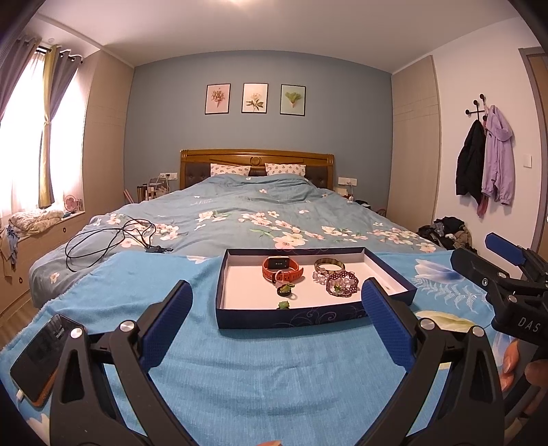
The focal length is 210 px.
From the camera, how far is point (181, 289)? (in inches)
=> 3.8
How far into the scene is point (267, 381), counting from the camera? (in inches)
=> 6.3
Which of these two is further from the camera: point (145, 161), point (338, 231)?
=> point (145, 161)
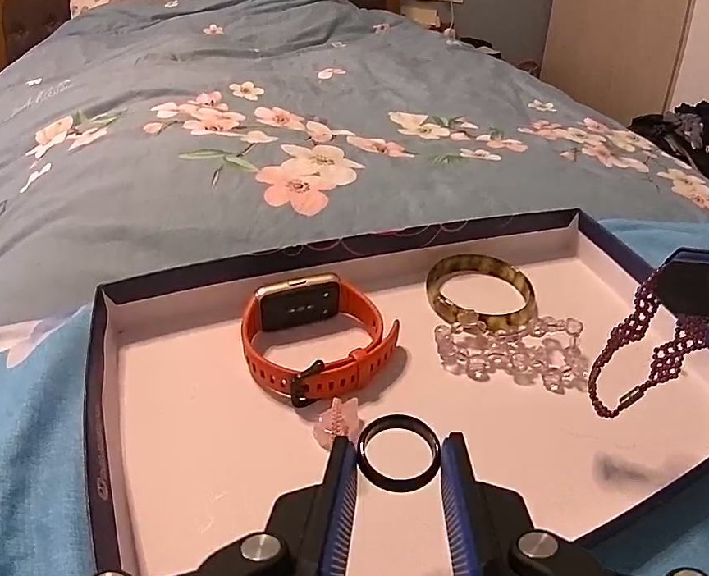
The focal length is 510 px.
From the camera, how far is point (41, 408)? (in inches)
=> 7.7
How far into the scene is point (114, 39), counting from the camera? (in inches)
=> 52.5
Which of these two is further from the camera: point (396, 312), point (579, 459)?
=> point (396, 312)
